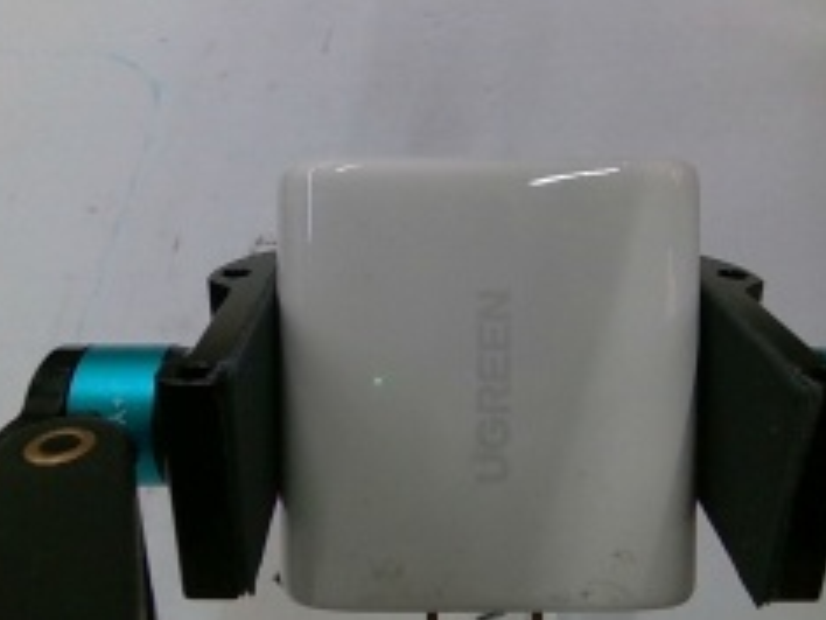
Looking at the picture, what's the actual width of the white charging adapter? (Unit: m) No need to be exact. Tell me briefly. For the white charging adapter, the width is 0.04 meters.
Report the depth value at the white charging adapter. (Unit: m) No need to be exact. Tell me briefly. Along the camera's viewing axis, the white charging adapter is 0.08 meters out.
